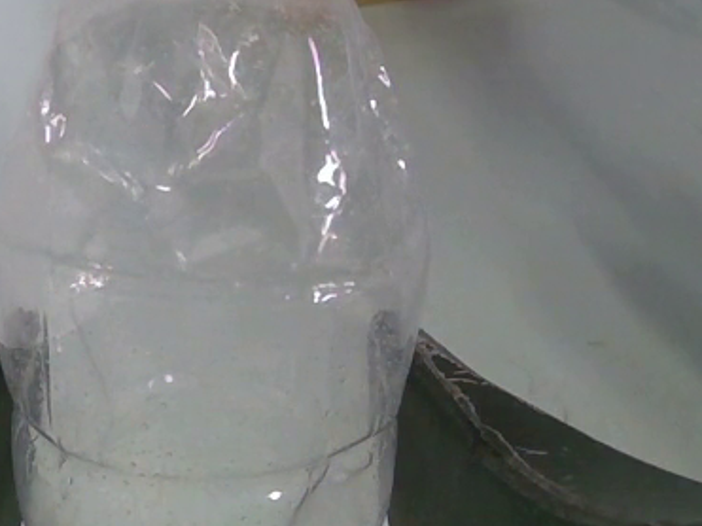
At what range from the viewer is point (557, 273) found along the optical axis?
0.400 metres

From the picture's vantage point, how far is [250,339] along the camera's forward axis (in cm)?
9.2

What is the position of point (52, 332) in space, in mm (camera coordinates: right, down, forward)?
(-34, 8, 89)

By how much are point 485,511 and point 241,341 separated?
3.1 centimetres

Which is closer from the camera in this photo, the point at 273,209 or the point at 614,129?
the point at 273,209

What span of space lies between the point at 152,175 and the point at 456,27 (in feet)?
1.356

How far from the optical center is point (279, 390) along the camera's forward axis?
0.095 metres

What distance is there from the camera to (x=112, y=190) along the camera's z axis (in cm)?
8.8

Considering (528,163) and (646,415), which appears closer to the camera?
(646,415)

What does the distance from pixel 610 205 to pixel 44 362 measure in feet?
1.195

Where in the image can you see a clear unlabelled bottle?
(205,250)

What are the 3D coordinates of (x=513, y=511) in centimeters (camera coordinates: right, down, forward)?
(1.4, 2.3, 7.9)

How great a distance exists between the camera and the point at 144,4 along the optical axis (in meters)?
0.089

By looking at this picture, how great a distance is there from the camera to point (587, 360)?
0.380 meters

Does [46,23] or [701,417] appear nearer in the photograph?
[701,417]

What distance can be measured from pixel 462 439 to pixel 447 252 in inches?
12.44

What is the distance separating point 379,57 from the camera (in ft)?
1.525

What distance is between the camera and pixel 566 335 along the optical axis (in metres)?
0.386
